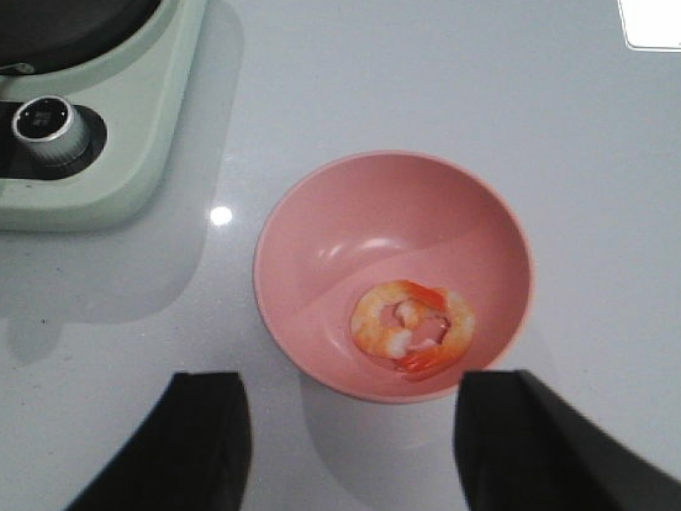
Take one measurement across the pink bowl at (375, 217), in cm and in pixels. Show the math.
True size ≈ 13.2 cm
Opposite edges: (283, 350), (501, 200)
Size in pixels = √((501 − 283)² + (350 − 200)²) = 265 px
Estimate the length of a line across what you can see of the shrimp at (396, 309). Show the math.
True size ≈ 4.7 cm
Opposite edges: (363, 351), (418, 284)
Size in pixels = √((418 − 363)² + (351 − 284)²) = 87 px
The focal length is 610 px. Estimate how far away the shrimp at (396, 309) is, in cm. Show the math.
Distance from the camera = focal length × true size / size in pixels = 610 × 4.7 / 87 = 33.0 cm
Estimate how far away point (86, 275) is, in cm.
36.2
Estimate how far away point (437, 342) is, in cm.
31.9
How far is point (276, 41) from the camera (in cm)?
44.8
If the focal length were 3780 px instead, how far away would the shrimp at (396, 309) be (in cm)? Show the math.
Distance from the camera = focal length × true size / size in pixels = 3780 × 4.7 / 87 = 204.2 cm
